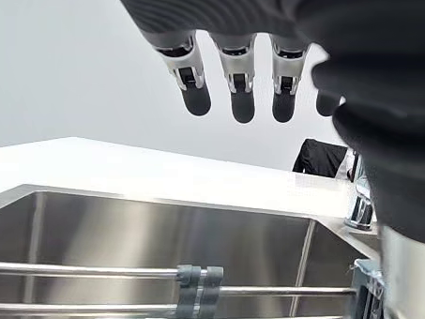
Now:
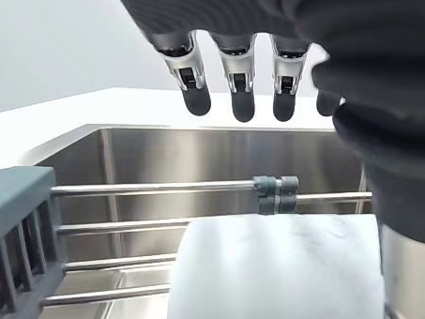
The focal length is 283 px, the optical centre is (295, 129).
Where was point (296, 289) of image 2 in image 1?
out of view
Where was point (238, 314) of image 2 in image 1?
out of view
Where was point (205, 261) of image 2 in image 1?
out of view
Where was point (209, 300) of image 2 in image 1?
out of view
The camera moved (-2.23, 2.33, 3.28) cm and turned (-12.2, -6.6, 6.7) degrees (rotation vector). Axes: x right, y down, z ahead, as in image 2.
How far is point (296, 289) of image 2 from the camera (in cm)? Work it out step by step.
Match in image 1: out of view, so can't triangulate
Estimated depth ≈ 10.4 cm
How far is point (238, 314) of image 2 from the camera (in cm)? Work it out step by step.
Match in image 1: out of view, so can't triangulate
Estimated depth ≈ 9.9 cm
